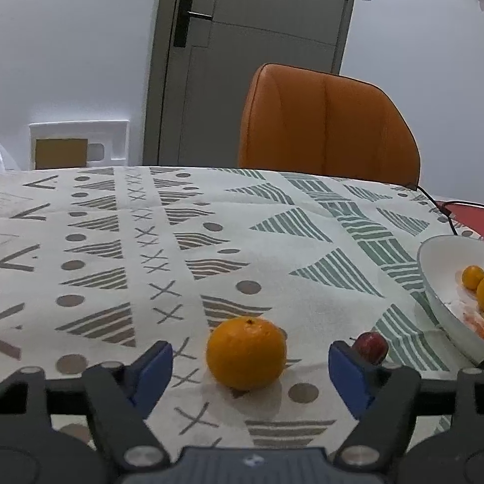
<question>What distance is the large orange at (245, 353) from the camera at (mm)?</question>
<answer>181 millimeters</answer>
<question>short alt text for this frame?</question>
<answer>Gripper facing fruit on a patterned tablecloth</answer>
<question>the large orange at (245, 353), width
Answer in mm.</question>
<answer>43 millimeters</answer>
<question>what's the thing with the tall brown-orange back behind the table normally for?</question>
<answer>Sitting on</answer>
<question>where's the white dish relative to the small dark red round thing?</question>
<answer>The white dish is to the right of the dark red round thing, on the same table.</answer>
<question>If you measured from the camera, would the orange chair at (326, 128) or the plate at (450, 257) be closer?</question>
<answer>the plate</answer>
